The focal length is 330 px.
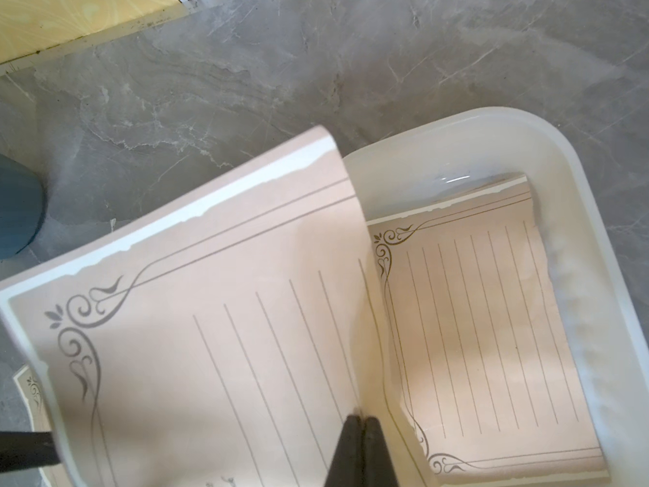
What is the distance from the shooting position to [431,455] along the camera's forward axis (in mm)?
221

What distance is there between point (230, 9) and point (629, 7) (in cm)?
37.5

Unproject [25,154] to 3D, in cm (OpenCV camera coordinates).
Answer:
(-37.3, -10.4, 45.2)

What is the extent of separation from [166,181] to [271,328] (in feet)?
0.995

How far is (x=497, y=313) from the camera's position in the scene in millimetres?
224

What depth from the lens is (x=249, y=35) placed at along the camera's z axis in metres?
0.363

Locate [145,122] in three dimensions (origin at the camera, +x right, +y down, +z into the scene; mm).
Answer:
(-198, -126, 391)

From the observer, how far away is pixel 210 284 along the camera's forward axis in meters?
0.117

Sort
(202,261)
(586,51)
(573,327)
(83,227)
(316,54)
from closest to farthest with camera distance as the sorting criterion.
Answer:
(202,261) < (573,327) < (586,51) < (316,54) < (83,227)

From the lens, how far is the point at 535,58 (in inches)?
9.93

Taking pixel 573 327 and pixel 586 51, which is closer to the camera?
pixel 573 327

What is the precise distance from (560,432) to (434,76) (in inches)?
10.63

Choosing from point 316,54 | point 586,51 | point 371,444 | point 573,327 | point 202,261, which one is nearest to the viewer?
point 371,444

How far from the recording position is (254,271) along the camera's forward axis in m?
0.112

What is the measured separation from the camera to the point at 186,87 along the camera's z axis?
38.0cm

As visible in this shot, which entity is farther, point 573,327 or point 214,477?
point 573,327

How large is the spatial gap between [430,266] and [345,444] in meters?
0.187

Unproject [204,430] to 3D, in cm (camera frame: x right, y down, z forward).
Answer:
(-4.3, 6.3, 12.2)

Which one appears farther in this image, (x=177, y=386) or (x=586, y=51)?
(x=586, y=51)

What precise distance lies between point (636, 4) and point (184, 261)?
1.172 ft

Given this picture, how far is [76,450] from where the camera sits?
133mm

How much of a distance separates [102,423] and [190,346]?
4.8 cm

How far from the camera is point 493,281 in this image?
22.9 centimetres
